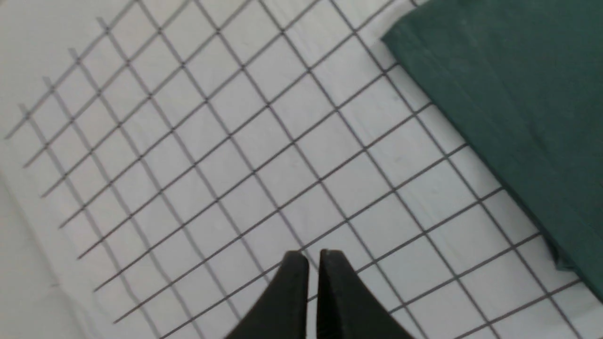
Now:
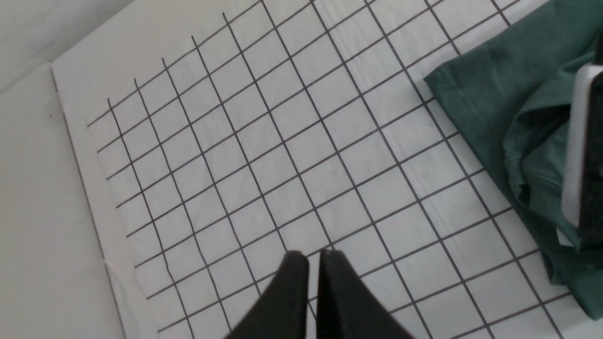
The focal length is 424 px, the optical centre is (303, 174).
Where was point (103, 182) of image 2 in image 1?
[39, 202]
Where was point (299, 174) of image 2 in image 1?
[254, 171]
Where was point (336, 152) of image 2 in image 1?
[292, 142]
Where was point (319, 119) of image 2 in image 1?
[266, 104]
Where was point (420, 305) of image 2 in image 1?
[411, 307]
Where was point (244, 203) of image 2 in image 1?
[199, 211]
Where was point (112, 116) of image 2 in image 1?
[31, 124]
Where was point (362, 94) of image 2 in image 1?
[310, 68]
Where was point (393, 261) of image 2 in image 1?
[374, 260]
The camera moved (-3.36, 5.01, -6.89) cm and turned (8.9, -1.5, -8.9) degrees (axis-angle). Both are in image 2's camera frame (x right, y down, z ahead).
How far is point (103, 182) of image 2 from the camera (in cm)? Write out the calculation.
Same point in image 1: (39, 202)
Lens distortion: small
Without the rotation = (39, 202) rotated by (-8.9, 1.5, 8.9) degrees = (44, 227)
Disparity in x = 44 - 103 = -59 px
Pixels from centre = 44 - 303 = -259 px
Depth = (focal length · move right - pixels from centre · move ahead) / disparity = (424 · (-3.36) - (-259) · (-6.89)) / (-59) = (-1424.64 - 1784.51) / (-59) = -3209.15 / (-59) = 54.4 cm
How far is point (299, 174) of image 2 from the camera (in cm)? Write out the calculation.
Same point in image 1: (254, 171)
Lens distortion: small
Without the rotation = (254, 171) rotated by (-8.9, 1.5, 8.9) degrees = (261, 230)
Disparity in y = 230 - 174 = 56 px
Pixels from centre = 230 - 174 = 56 px
Depth = (focal length · move down - pixels from centre · move ahead) / disparity = (424 · 5.01 - 56 · (-6.89)) / 56 = (2124.24 - (-385.84)) / 56 = 2510.08 / 56 = 44.8 cm
